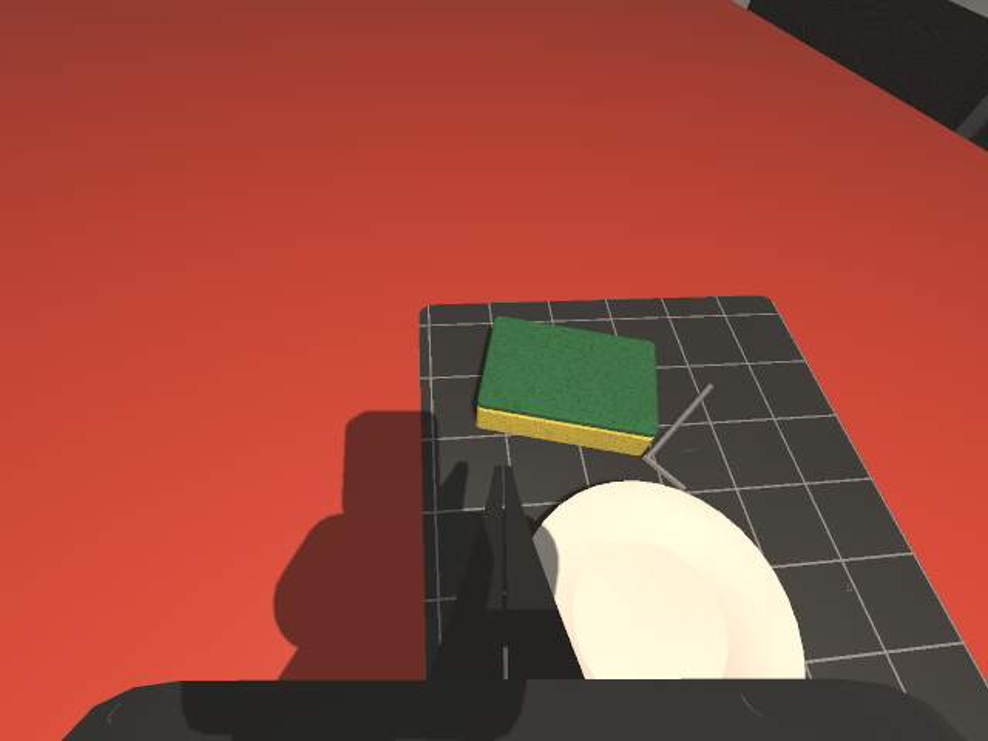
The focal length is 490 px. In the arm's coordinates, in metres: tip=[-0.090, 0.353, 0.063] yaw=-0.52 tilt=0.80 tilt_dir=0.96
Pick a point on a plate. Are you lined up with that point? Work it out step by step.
Plate: pixel (664, 588)
Going straight down, the gripper lands at: (483, 563)
Gap right in the image ≈ 0.095 m
Gap up in the image ≈ -0.013 m
Image right, in the arm's axes = (cos(yaw), sin(yaw)) = (cos(-0.52), sin(-0.52)) = (0.868, -0.497)
Image up, in the arm's axes = (-sin(yaw), cos(yaw)) = (0.497, 0.868)
Move = gap right × image right + gap up × image up = 0.095 × (0.868, -0.497) + (-0.013) × (0.497, 0.868) = (0.076, -0.058) m
Target = tip + move = (-0.090, 0.353) + (0.076, -0.058) = (-0.014, 0.295) m
Length of the move = √(0.076² + (-0.058)²) = 0.096 m
Lined up (within 0.02 m)? 0.096 ≥ 0.02, so no
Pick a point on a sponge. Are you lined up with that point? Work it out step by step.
Sponge: pixel (570, 386)
Going straight down, the gripper lands at: (483, 563)
Gap right in the image ≈ 0.049 m
Gap up in the image ≈ 0.094 m
Image right, in the arm's axes = (cos(yaw), sin(yaw)) = (cos(-0.52), sin(-0.52)) = (0.868, -0.497)
Image up, in the arm's axes = (-sin(yaw), cos(yaw)) = (0.497, 0.868)
Move = gap right × image right + gap up × image up = 0.049 × (0.868, -0.497) + 0.094 × (0.497, 0.868) = (0.089, 0.057) m
Target = tip + move = (-0.090, 0.353) + (0.089, 0.057) = (-0.001, 0.410) m
Length of the move = √(0.089² + 0.057²) = 0.106 m
Lined up (within 0.02 m)? 0.106 ≥ 0.02, so no
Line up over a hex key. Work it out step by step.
Hex key: pixel (669, 434)
Going straight down, the gripper lands at: (483, 563)
Gap right in the image ≈ 0.117 m
Gap up in the image ≈ 0.079 m
Image right, in the arm's axes = (cos(yaw), sin(yaw)) = (cos(-0.52), sin(-0.52)) = (0.868, -0.497)
Image up, in the arm's axes = (-sin(yaw), cos(yaw)) = (0.497, 0.868)
Move = gap right × image right + gap up × image up = 0.117 × (0.868, -0.497) + 0.079 × (0.497, 0.868) = (0.141, 0.010) m
Target = tip + move = (-0.090, 0.353) + (0.141, 0.010) = (0.051, 0.363) m
Length of the move = √(0.141² + 0.010²) = 0.141 m
Lined up already (within 0.02 m)? 0.141 ≥ 0.02, so no
